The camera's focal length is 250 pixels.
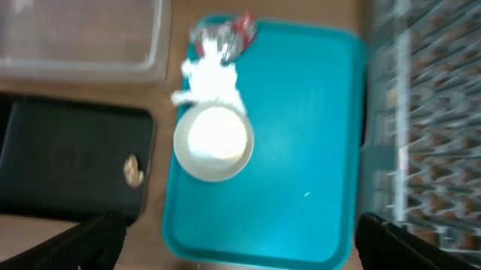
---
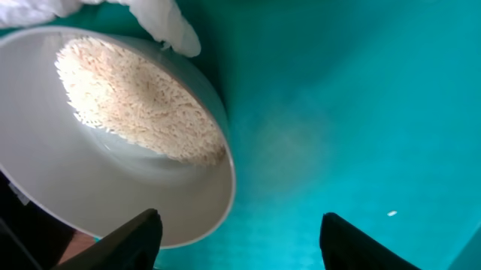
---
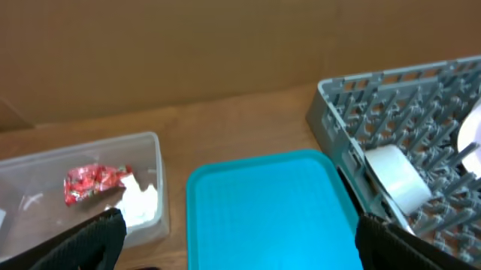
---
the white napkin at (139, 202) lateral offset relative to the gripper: 182 millimeters to the left
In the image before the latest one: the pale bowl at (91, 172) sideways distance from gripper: 92 millimeters to the left
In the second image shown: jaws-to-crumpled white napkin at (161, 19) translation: 29 millimeters to the left / 71 millimeters up / 31 millimeters forward
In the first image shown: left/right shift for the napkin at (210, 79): 49 millimeters to the left
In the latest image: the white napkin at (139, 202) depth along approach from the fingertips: 267 millimeters
